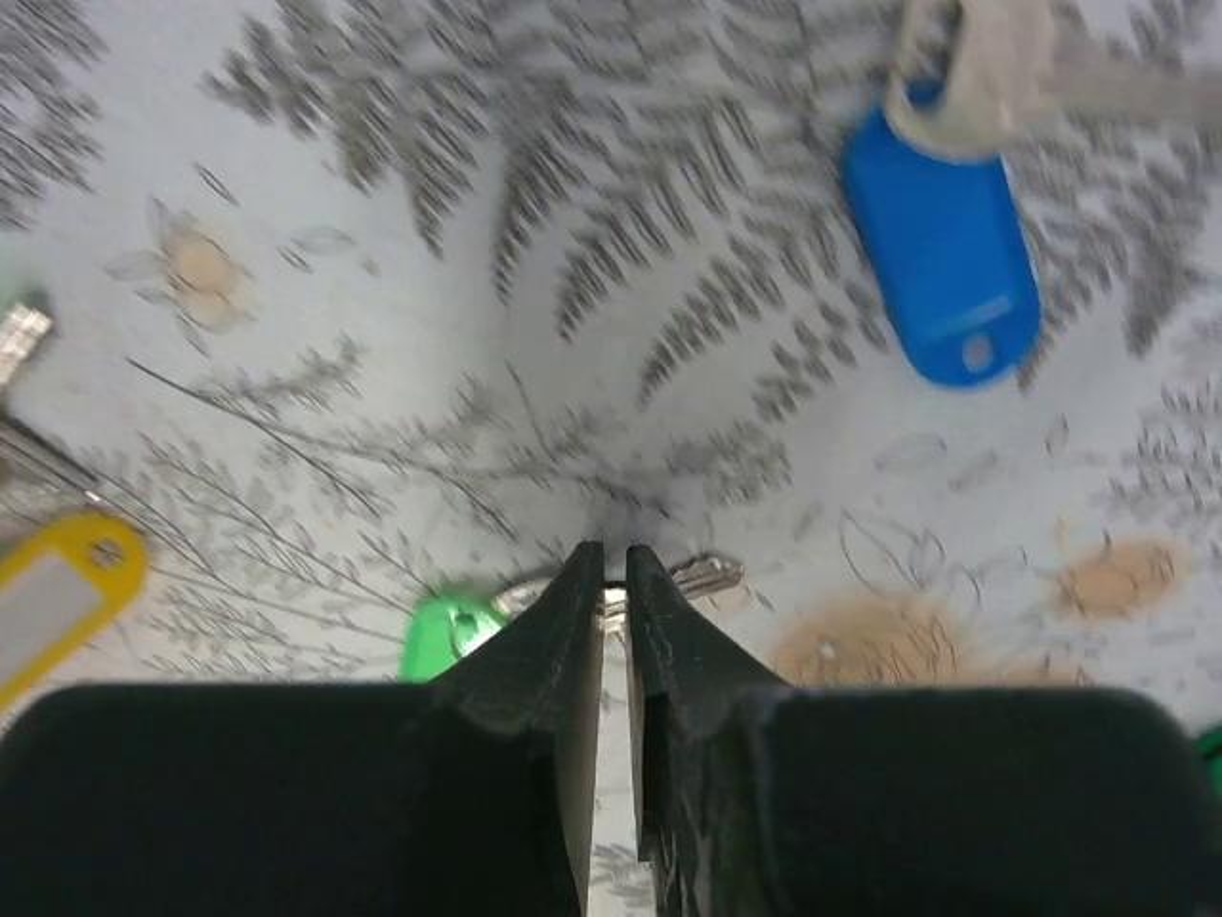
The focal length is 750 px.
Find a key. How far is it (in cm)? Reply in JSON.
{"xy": [1024, 67], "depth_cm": 10.4}
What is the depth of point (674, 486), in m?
0.143
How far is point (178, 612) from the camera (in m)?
0.162
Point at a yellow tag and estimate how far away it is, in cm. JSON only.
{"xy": [69, 577], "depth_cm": 14.6}
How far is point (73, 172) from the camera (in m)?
0.117
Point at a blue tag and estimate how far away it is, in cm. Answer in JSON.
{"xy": [940, 228], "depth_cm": 11.3}
